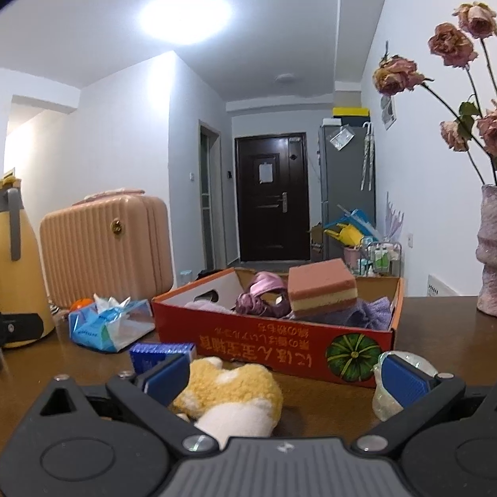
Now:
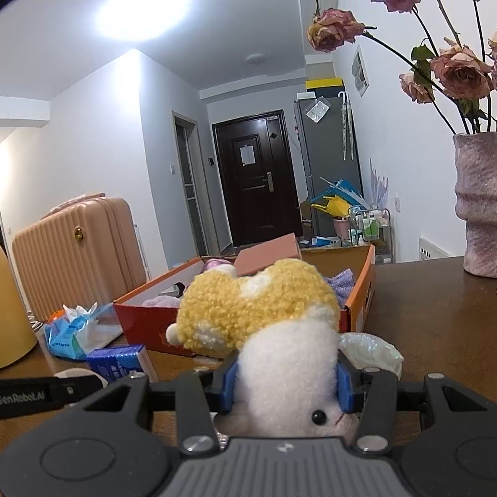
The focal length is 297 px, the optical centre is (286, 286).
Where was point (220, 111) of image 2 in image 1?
[243, 125]
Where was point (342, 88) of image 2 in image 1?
[368, 119]
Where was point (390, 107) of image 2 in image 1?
[415, 144]
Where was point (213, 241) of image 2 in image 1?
[221, 253]
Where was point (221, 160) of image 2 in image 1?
[239, 174]
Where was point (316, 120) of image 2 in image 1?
[338, 147]
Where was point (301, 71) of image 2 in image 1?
[329, 97]
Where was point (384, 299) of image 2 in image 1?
[407, 328]
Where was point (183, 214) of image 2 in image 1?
[196, 223]
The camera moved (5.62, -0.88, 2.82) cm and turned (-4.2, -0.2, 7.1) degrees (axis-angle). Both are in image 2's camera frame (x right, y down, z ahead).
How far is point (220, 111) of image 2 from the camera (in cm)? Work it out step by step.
In image 1: (243, 125)
Lens distortion: too large to triangulate
Depth ≈ 409.8 cm
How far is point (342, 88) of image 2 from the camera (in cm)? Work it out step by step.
In image 1: (368, 119)
Lens distortion: too large to triangulate
Depth ≈ 251.7 cm
